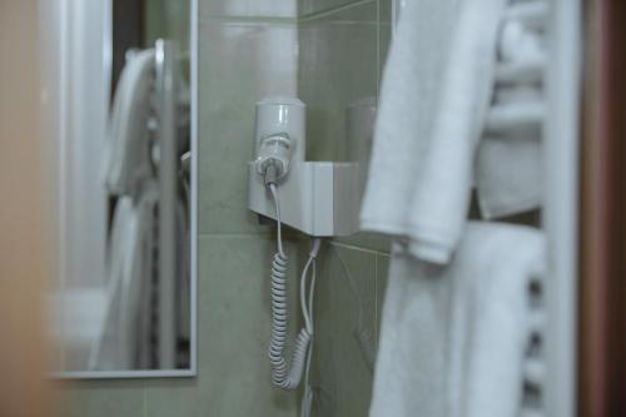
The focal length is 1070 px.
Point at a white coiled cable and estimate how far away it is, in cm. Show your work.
Pixel: (281, 313)
Endpoints: (273, 183), (291, 388)
Span in the image = sqrt((291 - 273)^2 + (388 - 183)^2) = 206 px
Real span: about 33.5 cm
Distance from the camera = focal length * real span / span in the image = 1070 * 33.5 / 206 = 174.0 cm
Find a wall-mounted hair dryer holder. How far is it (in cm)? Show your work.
Pixel: (302, 178)
Endpoints: (257, 104), (339, 234)
Span in the image = sqrt((339 - 257)^2 + (234 - 104)^2) = 154 px
Real span: about 23.6 cm
Distance from the camera = focal length * real span / span in the image = 1070 * 23.6 / 154 = 164.0 cm
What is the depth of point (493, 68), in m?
1.134
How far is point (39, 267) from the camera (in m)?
0.838
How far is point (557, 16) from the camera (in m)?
1.059
